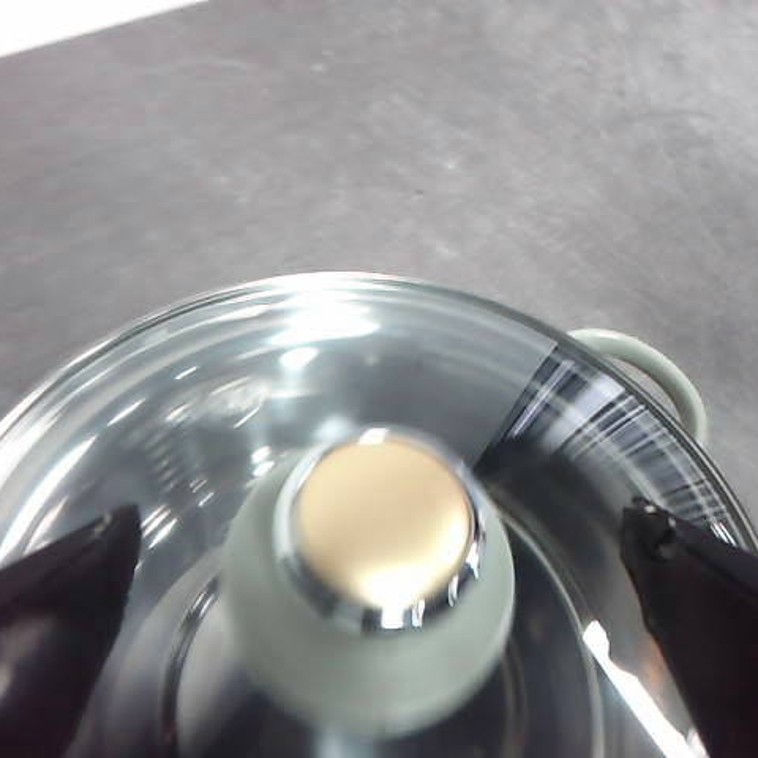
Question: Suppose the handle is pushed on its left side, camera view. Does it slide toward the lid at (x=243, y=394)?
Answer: no

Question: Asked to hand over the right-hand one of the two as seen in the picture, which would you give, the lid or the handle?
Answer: the handle

